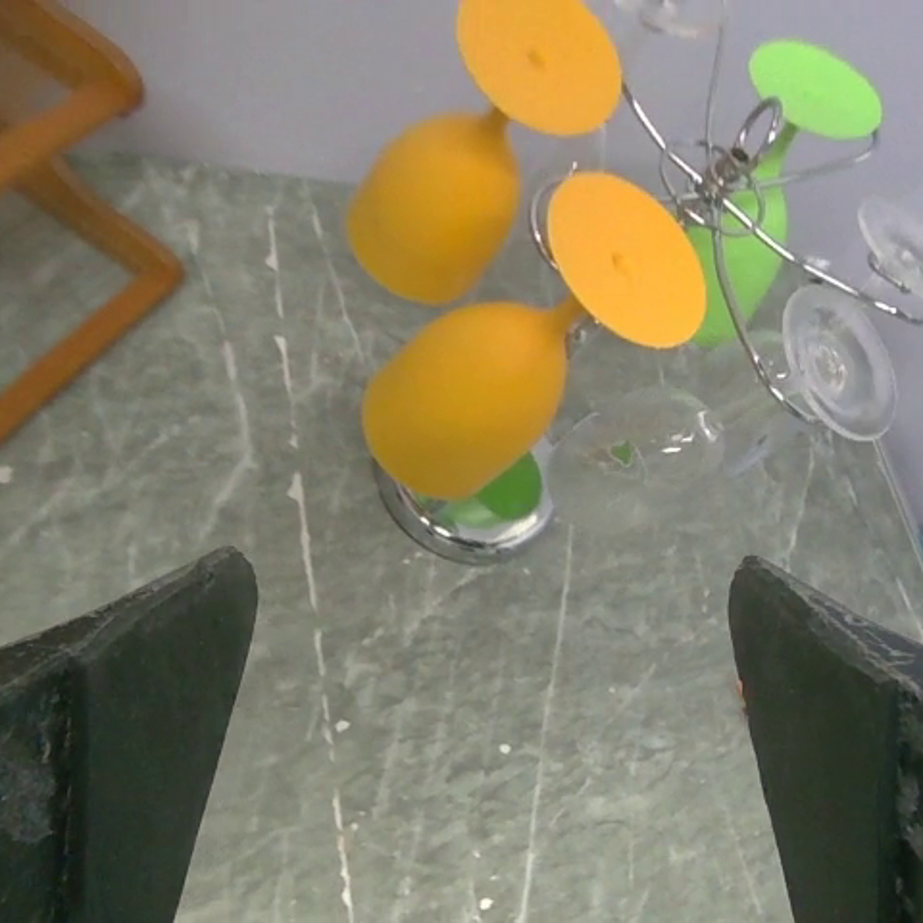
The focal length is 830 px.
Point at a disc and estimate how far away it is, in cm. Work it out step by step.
Location: (620, 249)
Edge pixels: (556, 189), (696, 329)
Apparent size = √((696 − 556)² + (329 − 189)²) = 198 px
Real size ≈ 7.4 cm
Depth = focal length × real size ÷ apparent size = 830 × 7.4 ÷ 198 = 31.0 cm
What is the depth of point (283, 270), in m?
0.65
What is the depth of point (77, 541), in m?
0.50
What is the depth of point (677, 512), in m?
0.71
